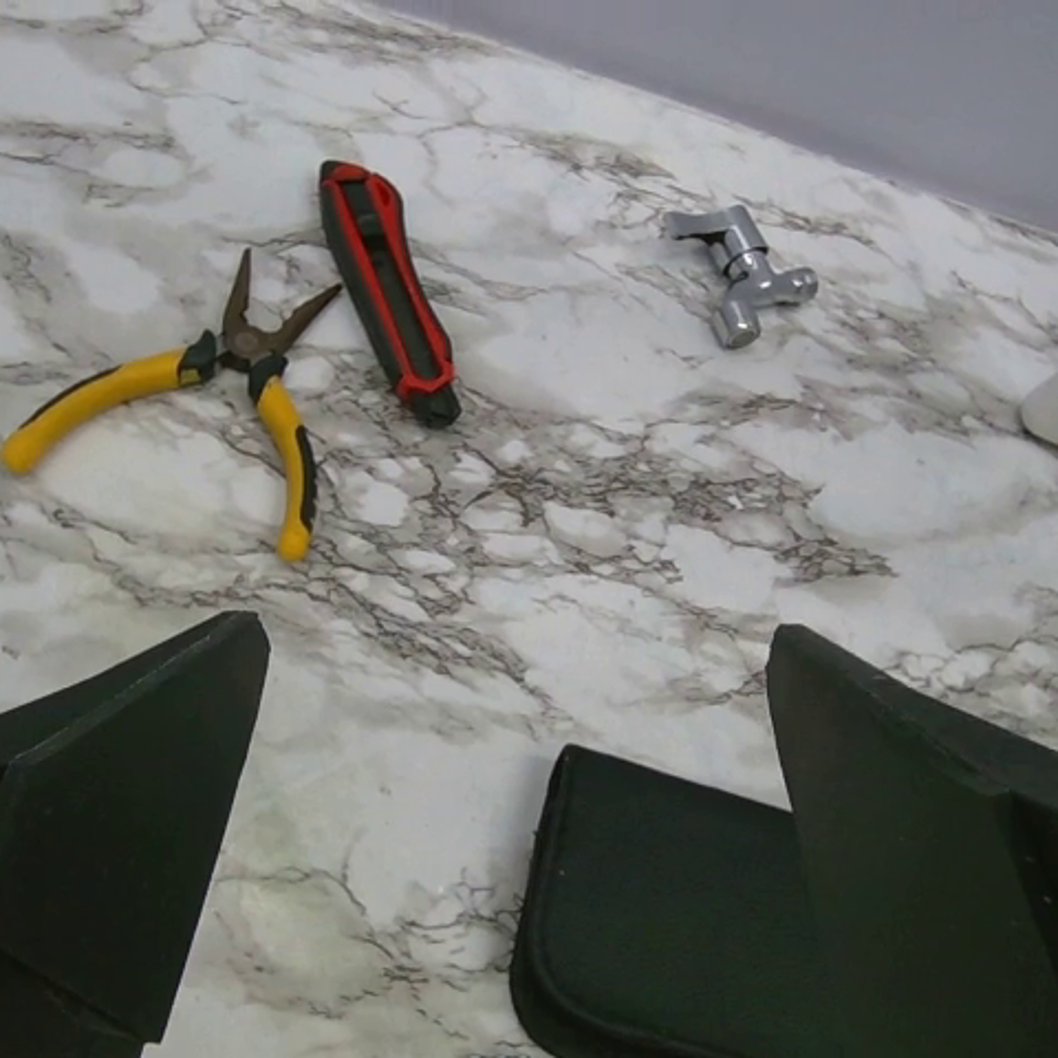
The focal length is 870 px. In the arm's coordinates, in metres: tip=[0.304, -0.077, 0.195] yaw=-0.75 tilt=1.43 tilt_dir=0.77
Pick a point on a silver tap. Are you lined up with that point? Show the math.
Silver tap: at (737, 243)
Going straight down, the gripper lands at: (367, 855)
Gap right in the picture ≈ 0.168 m
Gap up in the picture ≈ 0.330 m
Picture right, in the arm's axes = (cos(yaw), sin(yaw)) = (cos(-0.75), sin(-0.75)) = (0.732, -0.682)
Picture up, in the arm's axes = (-sin(yaw), cos(yaw)) = (0.682, 0.732)
Move = gap right × picture right + gap up × picture up = 0.168 × (0.732, -0.682) + 0.330 × (0.682, 0.732) = (0.348, 0.127) m
Goal = tip + move = (0.304, -0.077) + (0.348, 0.127) = (0.652, 0.050) m
Length of the move = √(0.348² + 0.127²) = 0.370 m
Lined up (within 0.02 m)? 0.370 ≥ 0.02, so no
